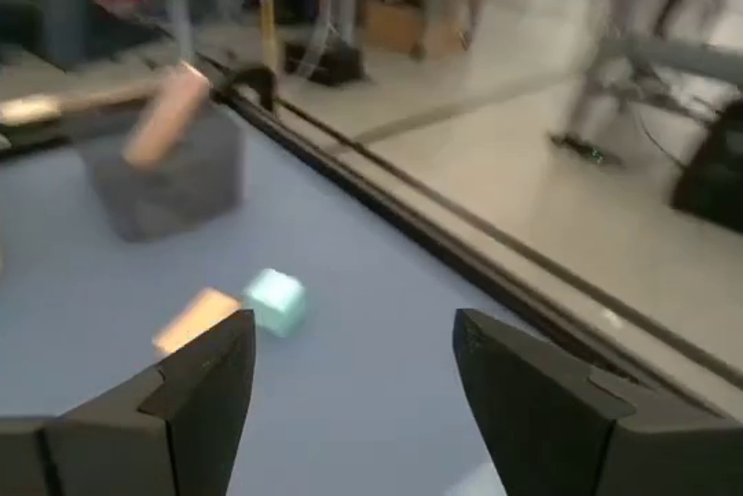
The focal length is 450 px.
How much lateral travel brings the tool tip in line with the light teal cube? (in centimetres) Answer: Just about 3.5 cm left.
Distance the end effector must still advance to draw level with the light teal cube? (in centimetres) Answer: Around 19.7 cm forward.
